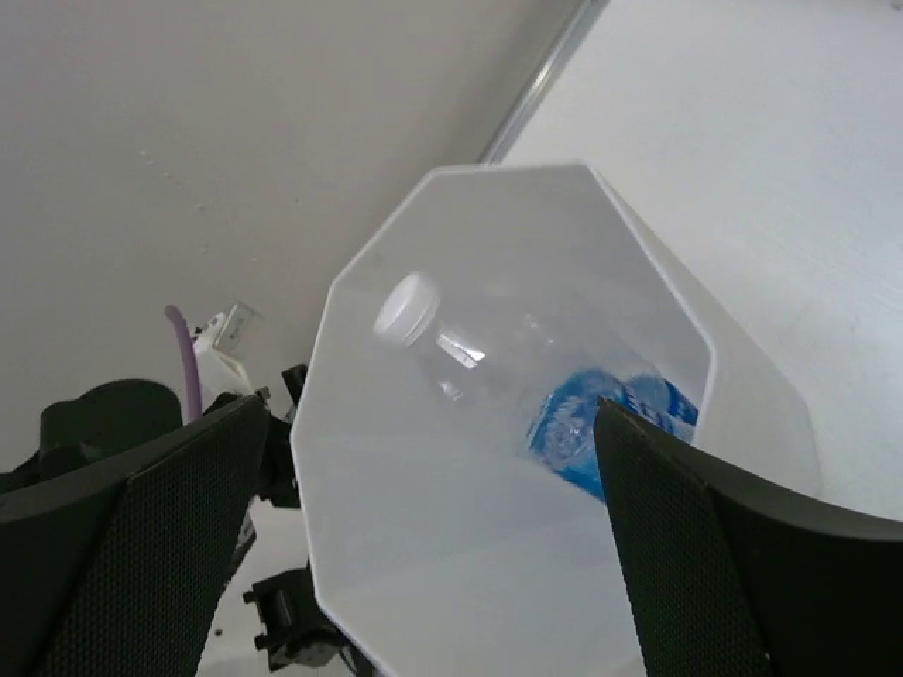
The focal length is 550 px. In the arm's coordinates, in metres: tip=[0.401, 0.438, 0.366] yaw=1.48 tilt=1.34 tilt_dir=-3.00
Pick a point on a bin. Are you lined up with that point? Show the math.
Bin: pixel (466, 563)
Going straight down, the gripper lands at: (784, 497)
Gap right in the picture ≈ -0.121 m
Gap up in the picture ≈ -0.043 m
Picture right, in the arm's axes = (cos(yaw), sin(yaw)) = (cos(1.48), sin(1.48)) = (0.091, 0.996)
Picture up, in the arm's axes = (-sin(yaw), cos(yaw)) = (-0.996, 0.091)
Move = gap right × picture right + gap up × picture up = -0.121 × (0.091, 0.996) + (-0.043) × (-0.996, 0.091) = (0.032, -0.124) m
New position = tip + move = (0.401, 0.438) + (0.032, -0.124) = (0.433, 0.314) m
Distance to move = √(0.032² + (-0.124)²) = 0.128 m
Lined up (within 0.02 m)? 0.128 ≥ 0.02, so no
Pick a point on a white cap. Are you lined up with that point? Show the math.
White cap: pixel (412, 303)
Going straight down, the gripper lands at: (784, 497)
Gap right in the picture ≈ -0.113 m
Gap up in the picture ≈ 0.097 m
Picture right, in the arm's axes = (cos(yaw), sin(yaw)) = (cos(1.48), sin(1.48)) = (0.091, 0.996)
Picture up, in the arm's axes = (-sin(yaw), cos(yaw)) = (-0.996, 0.091)
Move = gap right × picture right + gap up × picture up = -0.113 × (0.091, 0.996) + 0.097 × (-0.996, 0.091) = (-0.107, -0.104) m
New position = tip + move = (0.401, 0.438) + (-0.107, -0.104) = (0.294, 0.334) m
Distance to move = √((-0.107)² + (-0.104)²) = 0.149 m
Lined up (within 0.02 m)? 0.149 ≥ 0.02, so no
